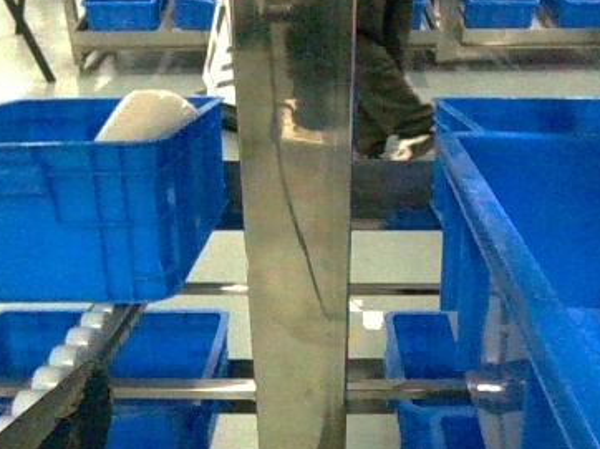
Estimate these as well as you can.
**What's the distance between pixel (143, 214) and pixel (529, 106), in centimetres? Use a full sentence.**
The real-world distance between pixel (143, 214) and pixel (529, 106) is approximately 62.4 cm.

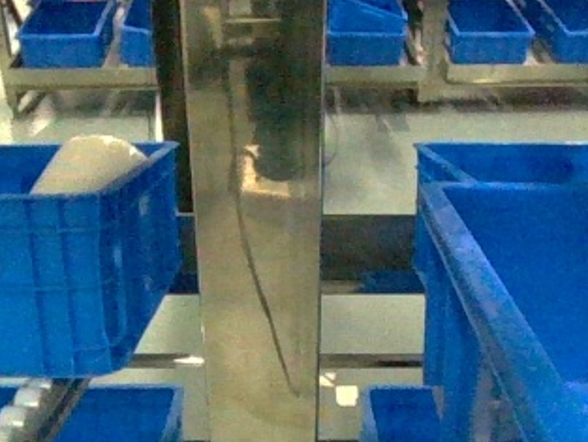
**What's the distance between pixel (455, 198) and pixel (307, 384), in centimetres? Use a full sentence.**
The real-world distance between pixel (455, 198) and pixel (307, 384) is approximately 38.2 cm.

